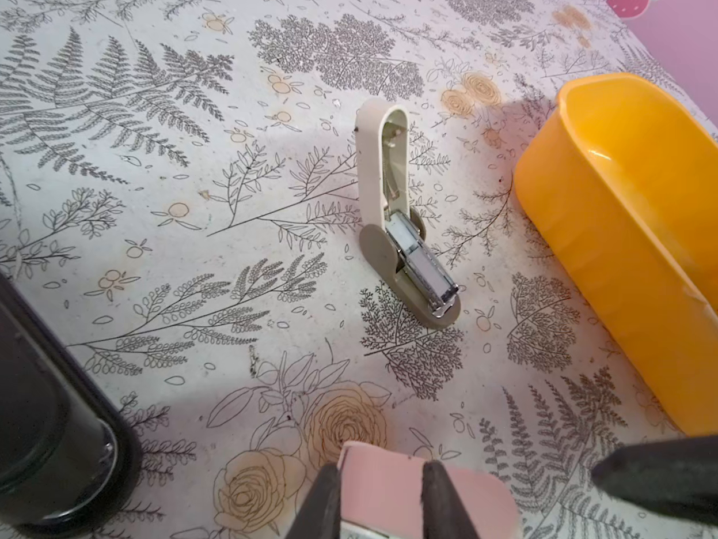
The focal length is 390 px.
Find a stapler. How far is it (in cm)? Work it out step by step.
Pixel: (398, 252)
Edge pixels: (361, 106), (427, 326)
Size in the image = √((427 − 361)² + (326 − 106)²) = 230 px
Physical size ≈ 10.8 cm
Depth = focal length × physical size / size in the image = 390 × 10.8 / 230 = 18.3 cm
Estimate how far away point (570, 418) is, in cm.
21.6
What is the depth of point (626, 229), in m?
0.215
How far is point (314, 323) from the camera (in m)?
0.187
